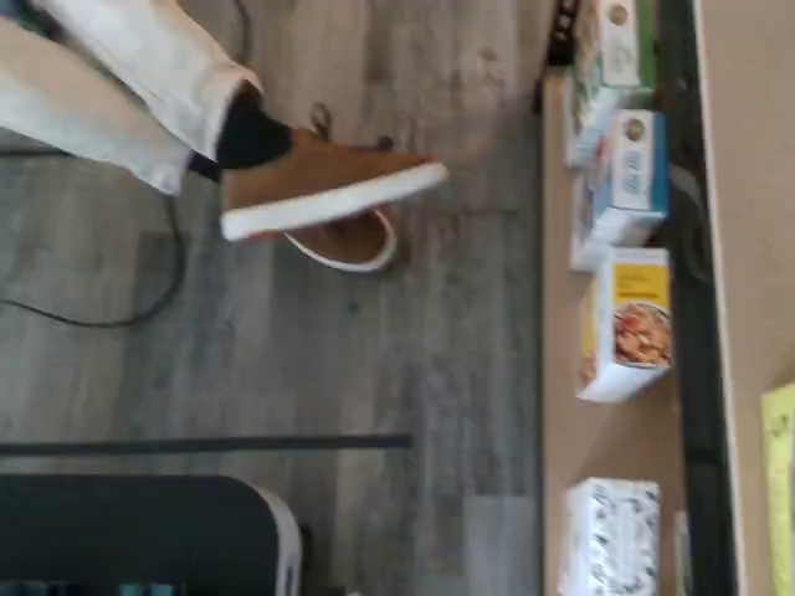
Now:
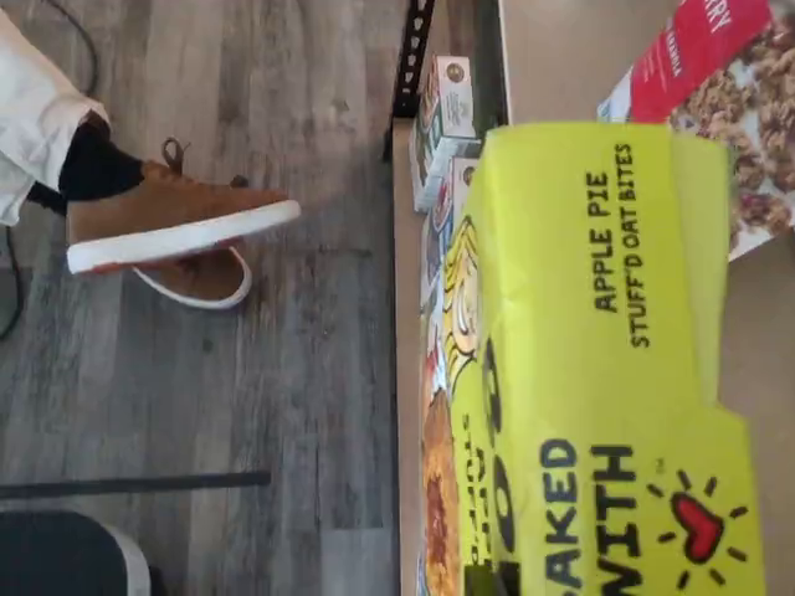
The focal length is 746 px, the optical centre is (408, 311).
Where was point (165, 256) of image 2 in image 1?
[314, 221]
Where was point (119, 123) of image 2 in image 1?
[270, 89]
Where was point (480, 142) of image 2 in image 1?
[644, 91]
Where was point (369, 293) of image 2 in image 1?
[515, 256]
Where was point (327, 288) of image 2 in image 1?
[471, 251]
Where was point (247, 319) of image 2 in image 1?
[391, 282]
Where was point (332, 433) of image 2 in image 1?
[475, 400]
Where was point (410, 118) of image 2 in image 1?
[564, 66]
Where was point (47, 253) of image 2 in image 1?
[205, 221]
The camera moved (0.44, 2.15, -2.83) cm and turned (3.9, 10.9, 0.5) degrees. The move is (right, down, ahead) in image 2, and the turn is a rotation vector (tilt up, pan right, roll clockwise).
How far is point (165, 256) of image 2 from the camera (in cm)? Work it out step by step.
Same point in image 1: (314, 221)
Lens distortion: small
Corrected for the turn = (314, 221) rotated by (-3.9, -10.9, -0.5) degrees = (165, 271)
Parallax in y = 271 - 256 = 15 px
Pixels from centre = 271 - 311 = -40 px
Depth = (focal length * move down - pixels from centre * move ahead) / parallax = (746 * 2.15 - (-40) * (-2.83)) / 15 = (1603.9 - 113.2) / 15 = 1490.7 / 15 = 99.4 cm
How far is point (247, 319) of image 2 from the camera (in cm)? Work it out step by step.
Same point in image 1: (391, 282)
Lens distortion: small
Corrected for the turn = (391, 282) rotated by (-3.9, -10.9, -0.5) degrees = (247, 334)
Parallax in y = 334 - 319 = 15 px
Pixels from centre = 334 - 311 = 23 px
Depth = (focal length * move down - pixels from centre * move ahead) / parallax = (746 * 2.15 - 23 * (-2.83)) / 15 = (1603.9 - (-65.09)) / 15 = 1668.99 / 15 = 111.3 cm
